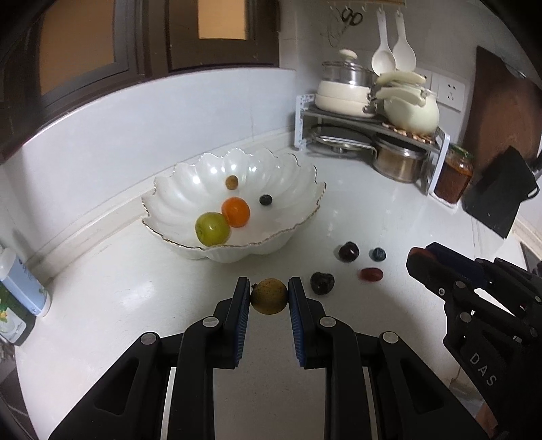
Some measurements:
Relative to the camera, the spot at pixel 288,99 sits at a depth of 0.53m.
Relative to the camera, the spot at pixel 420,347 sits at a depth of 0.17m.
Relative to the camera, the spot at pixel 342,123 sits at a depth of 0.62m.
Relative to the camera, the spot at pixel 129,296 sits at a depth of 0.23m.
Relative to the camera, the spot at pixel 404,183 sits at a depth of 0.45m.
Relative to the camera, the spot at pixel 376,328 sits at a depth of 0.20m.
